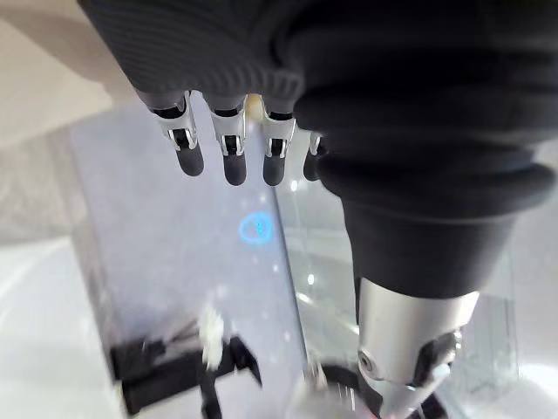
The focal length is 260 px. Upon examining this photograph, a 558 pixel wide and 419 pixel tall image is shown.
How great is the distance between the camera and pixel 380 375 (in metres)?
0.105

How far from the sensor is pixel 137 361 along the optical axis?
1.059ft

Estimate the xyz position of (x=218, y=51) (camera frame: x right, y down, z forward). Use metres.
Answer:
(-0.016, -0.039, 0.062)

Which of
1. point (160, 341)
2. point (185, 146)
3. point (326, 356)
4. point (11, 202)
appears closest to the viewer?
point (185, 146)

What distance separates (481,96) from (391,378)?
4.01 inches

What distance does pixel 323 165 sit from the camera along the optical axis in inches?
2.86

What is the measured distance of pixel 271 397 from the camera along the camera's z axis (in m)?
0.435

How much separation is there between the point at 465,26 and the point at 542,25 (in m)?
0.012

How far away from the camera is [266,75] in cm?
6.6

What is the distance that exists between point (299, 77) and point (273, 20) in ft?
0.045

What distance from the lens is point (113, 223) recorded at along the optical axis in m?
0.360

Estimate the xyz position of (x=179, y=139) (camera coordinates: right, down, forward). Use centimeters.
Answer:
(-5.8, -4.2, 14.4)

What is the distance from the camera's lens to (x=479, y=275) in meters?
0.067

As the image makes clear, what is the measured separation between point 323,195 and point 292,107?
1.336 ft

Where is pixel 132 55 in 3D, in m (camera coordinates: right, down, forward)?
(-0.041, -0.043, 0.071)

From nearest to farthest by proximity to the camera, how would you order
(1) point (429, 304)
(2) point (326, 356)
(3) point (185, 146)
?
(1) point (429, 304), (3) point (185, 146), (2) point (326, 356)

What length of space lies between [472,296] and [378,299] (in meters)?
0.025

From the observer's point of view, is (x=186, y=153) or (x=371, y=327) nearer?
(x=371, y=327)

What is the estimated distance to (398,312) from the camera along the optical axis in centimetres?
8.3

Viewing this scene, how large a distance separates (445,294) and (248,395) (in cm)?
44.8

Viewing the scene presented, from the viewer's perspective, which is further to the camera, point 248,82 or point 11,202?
point 11,202

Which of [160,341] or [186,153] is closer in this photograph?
[186,153]

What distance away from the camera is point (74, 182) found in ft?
1.025
